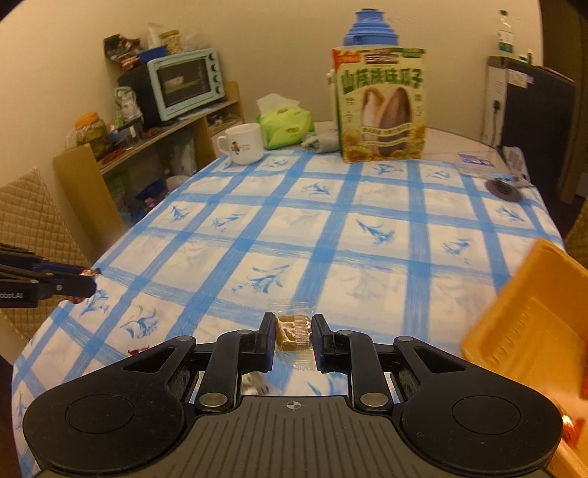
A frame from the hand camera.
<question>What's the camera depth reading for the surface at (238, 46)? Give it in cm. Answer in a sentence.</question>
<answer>The camera is separated from the surface at (238, 46) by 106.7 cm.</answer>
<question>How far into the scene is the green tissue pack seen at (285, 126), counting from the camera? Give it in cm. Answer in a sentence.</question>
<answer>In camera coordinates, the green tissue pack seen at (285, 126) has a depth of 63.7 cm.</answer>
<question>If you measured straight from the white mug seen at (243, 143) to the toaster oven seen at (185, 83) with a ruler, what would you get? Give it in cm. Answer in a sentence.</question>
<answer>The distance of the white mug seen at (243, 143) from the toaster oven seen at (185, 83) is about 83.4 cm.</answer>
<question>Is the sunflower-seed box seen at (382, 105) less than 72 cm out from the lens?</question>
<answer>yes</answer>
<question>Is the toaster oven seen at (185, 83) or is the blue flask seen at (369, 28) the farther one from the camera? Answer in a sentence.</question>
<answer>Comparing the toaster oven seen at (185, 83) with the blue flask seen at (369, 28), the object at greater depth is the toaster oven.</answer>
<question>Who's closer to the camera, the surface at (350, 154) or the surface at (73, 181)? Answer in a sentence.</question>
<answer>Of the two, the surface at (350, 154) and the surface at (73, 181), the one nearest the camera is the surface at (350, 154).</answer>
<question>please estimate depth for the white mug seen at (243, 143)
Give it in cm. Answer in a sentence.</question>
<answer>From where the picture was taken, the white mug seen at (243, 143) is about 56.8 cm away.</answer>
